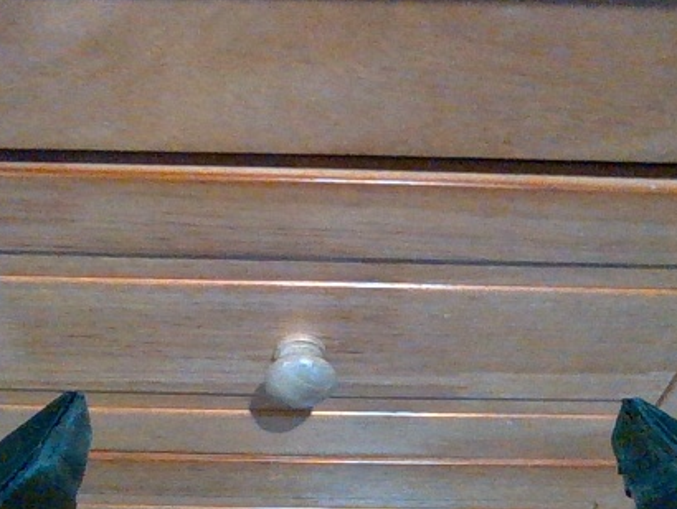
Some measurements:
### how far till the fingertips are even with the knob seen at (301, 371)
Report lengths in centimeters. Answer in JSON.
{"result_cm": 10.4}

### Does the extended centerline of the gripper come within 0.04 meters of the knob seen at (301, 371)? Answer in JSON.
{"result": false}

